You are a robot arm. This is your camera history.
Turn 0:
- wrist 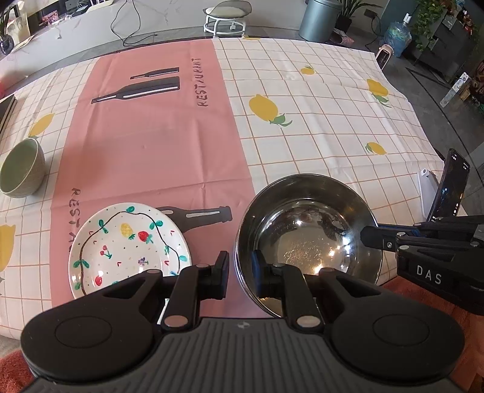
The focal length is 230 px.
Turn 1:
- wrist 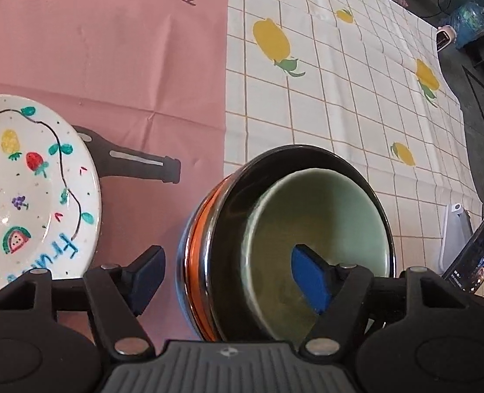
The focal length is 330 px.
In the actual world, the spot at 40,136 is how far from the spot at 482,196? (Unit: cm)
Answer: approx 187.8cm
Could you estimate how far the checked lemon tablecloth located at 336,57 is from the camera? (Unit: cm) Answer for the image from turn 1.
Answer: About 38.0cm from the camera.
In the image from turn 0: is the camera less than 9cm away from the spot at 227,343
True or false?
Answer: true
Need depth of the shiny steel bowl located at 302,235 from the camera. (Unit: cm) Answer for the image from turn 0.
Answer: It's 19.0cm away.
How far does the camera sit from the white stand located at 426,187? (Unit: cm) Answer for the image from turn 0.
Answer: Its depth is about 33.2cm.
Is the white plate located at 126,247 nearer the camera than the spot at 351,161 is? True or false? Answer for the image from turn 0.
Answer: true
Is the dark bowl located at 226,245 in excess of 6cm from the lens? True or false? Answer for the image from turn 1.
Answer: true
